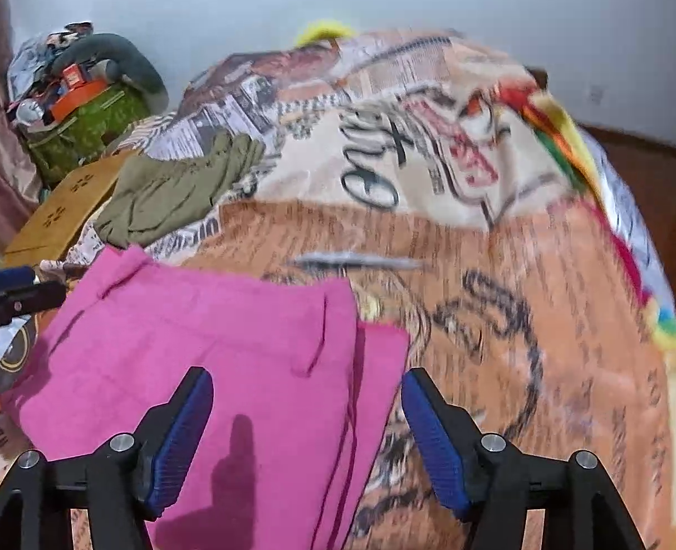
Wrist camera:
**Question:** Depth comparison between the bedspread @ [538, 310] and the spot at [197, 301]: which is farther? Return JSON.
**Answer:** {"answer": "bedspread @ [538, 310]"}

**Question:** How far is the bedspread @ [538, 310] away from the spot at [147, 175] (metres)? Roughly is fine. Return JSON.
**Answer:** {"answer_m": 0.57}

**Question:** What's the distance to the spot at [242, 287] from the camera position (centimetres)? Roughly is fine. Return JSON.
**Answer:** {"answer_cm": 20}

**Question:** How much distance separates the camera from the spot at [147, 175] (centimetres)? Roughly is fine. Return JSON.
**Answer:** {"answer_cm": 50}

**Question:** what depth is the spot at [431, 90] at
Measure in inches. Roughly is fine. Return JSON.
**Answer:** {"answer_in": 19}

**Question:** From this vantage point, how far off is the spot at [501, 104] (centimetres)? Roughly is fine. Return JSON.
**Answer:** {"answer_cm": 34}

